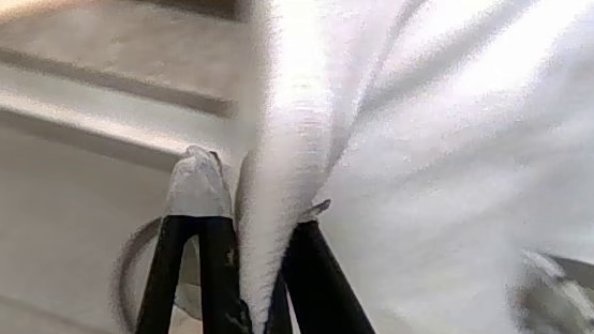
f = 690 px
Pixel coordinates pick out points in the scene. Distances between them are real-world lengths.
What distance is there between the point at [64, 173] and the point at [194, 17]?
13.2 inches

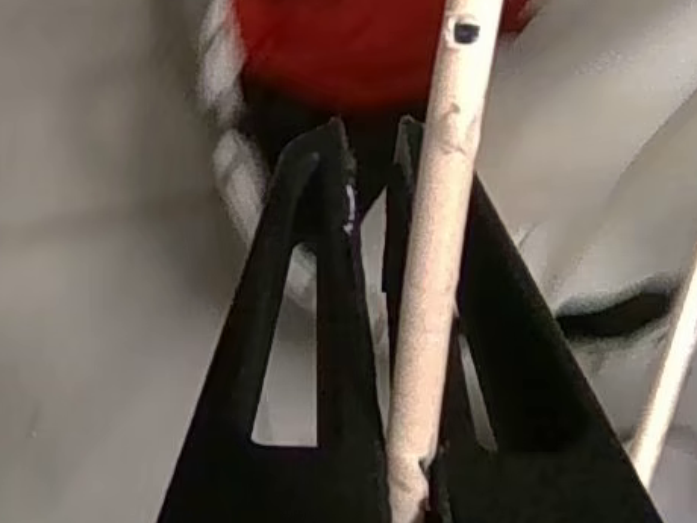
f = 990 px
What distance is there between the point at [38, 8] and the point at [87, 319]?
11.2 inches

